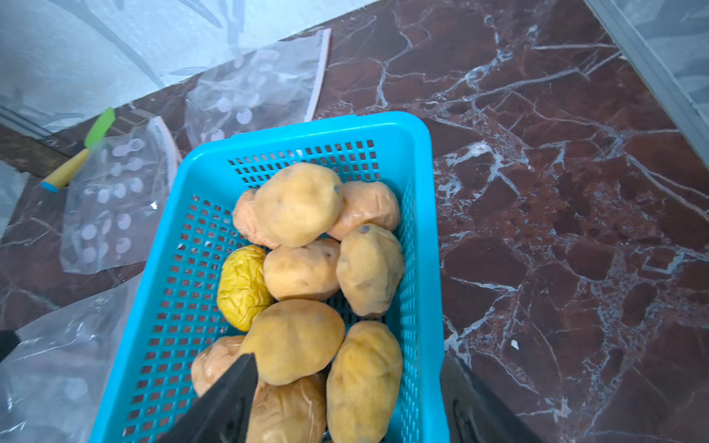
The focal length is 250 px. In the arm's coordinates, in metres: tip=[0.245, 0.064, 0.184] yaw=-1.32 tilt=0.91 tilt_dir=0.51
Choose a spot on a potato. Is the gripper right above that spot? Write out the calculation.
Potato: at (367, 365)
Going straight down, the gripper lands at: (393, 351)
Gap right in the image ≈ -0.018 m
Gap up in the image ≈ -0.009 m
Image right, in the arm's axes = (cos(yaw), sin(yaw)) = (cos(-1.32), sin(-1.32)) = (0.248, -0.969)
Image up, in the arm's axes = (-sin(yaw), cos(yaw)) = (0.969, 0.248)
Move = gap right × image right + gap up × image up = -0.018 × (0.248, -0.969) + (-0.009) × (0.969, 0.248) = (-0.013, 0.015) m
Target = tip + move = (0.245, 0.064) + (-0.013, 0.015) = (0.232, 0.079) m
Distance to move = √((-0.013)² + 0.015²) = 0.01985 m
Lined up (within 0.02 m)? 0.01985 < 0.02, so yes
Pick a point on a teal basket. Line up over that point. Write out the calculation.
Teal basket: at (377, 146)
Going straight down, the gripper lands at: (393, 351)
Gap right in the image ≈ 0.000 m
Gap up in the image ≈ 0.168 m
Image right, in the arm's axes = (cos(yaw), sin(yaw)) = (cos(-1.32), sin(-1.32)) = (0.248, -0.969)
Image up, in the arm's axes = (-sin(yaw), cos(yaw)) = (0.969, 0.248)
Move = gap right × image right + gap up × image up = 0.000 × (0.248, -0.969) + 0.168 × (0.969, 0.248) = (0.163, 0.042) m
Target = tip + move = (0.245, 0.064) + (0.163, 0.042) = (0.408, 0.106) m
Distance to move = √(0.163² + 0.042²) = 0.168 m
Lined up to begin with (within 0.02 m)? 0.168 ≥ 0.02, so no
